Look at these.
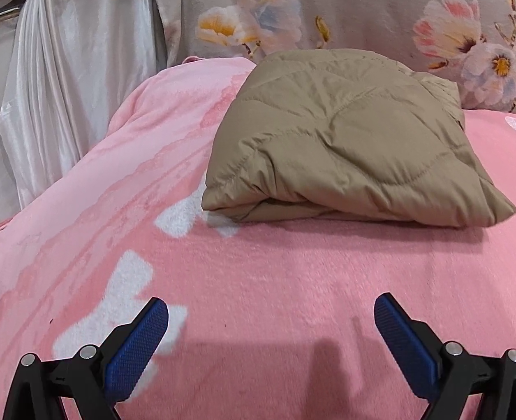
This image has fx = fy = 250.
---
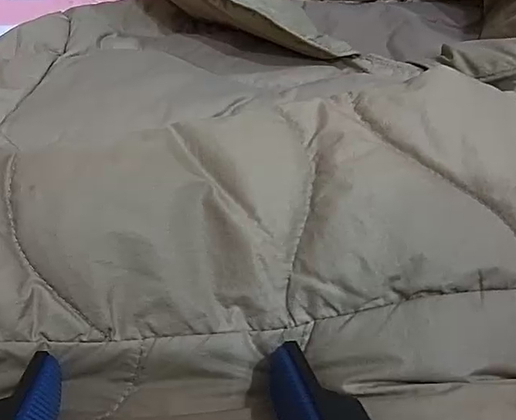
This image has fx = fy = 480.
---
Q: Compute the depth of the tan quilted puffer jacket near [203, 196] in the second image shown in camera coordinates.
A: 12.6 cm
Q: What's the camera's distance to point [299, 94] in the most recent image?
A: 19.4 cm
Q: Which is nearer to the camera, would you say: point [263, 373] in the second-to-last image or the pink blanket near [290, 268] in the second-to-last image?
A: point [263, 373] in the second-to-last image
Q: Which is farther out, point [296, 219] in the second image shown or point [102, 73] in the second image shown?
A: point [102, 73] in the second image shown
